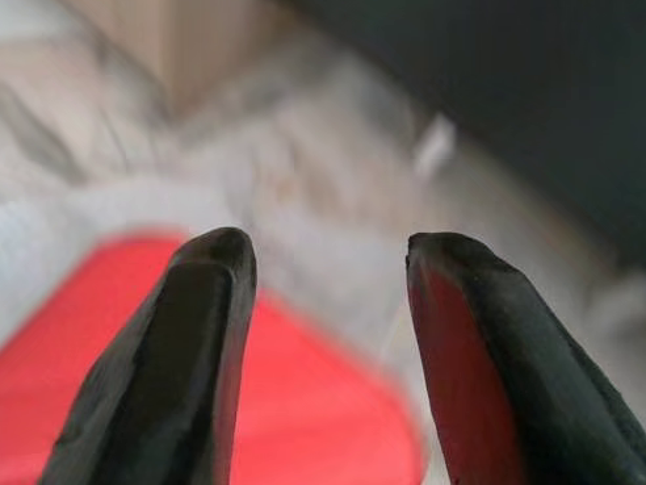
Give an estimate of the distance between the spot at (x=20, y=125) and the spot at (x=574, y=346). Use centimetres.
92.4cm
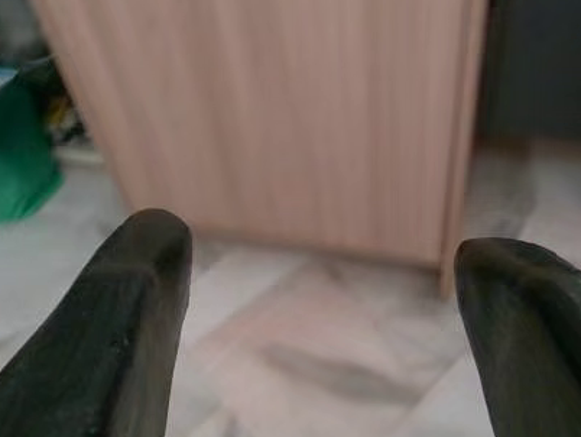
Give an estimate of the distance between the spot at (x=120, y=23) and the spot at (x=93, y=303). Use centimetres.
75.9cm
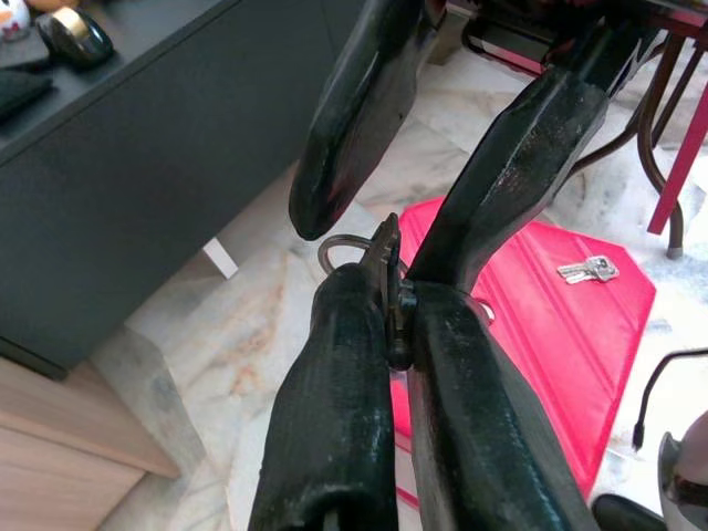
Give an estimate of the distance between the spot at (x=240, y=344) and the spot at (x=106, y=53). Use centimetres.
58.4cm
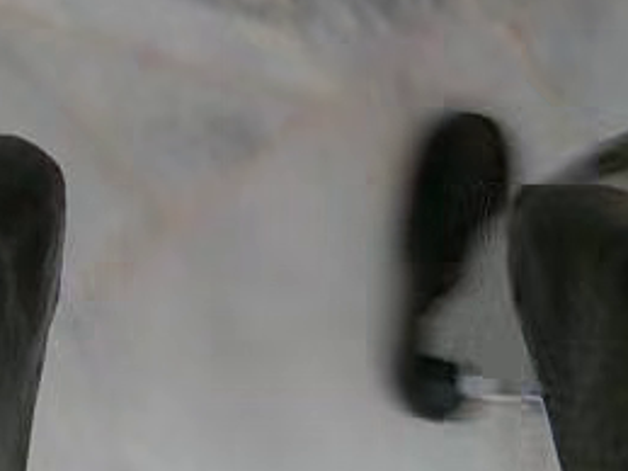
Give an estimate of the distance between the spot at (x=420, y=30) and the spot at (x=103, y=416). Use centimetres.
32.8cm
